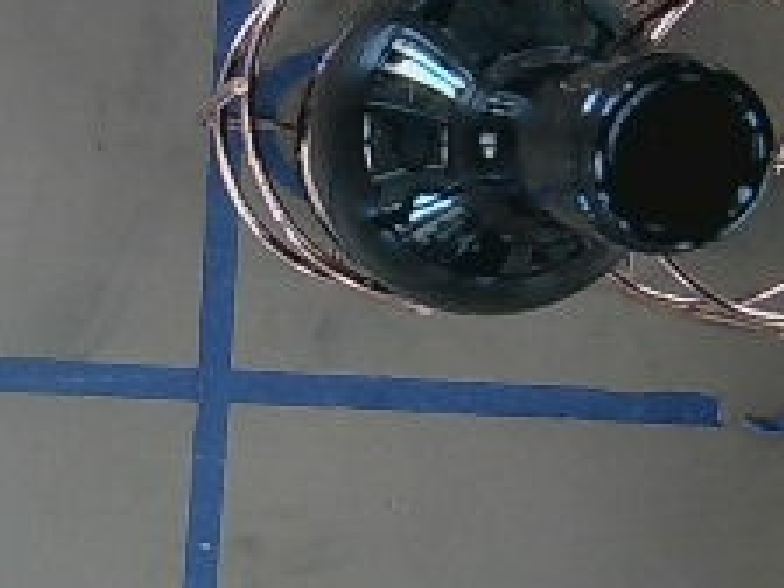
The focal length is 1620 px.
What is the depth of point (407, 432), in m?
0.483
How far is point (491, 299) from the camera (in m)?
0.319
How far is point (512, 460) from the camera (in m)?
0.486
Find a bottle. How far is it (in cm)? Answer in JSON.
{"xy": [495, 138], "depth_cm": 28.3}
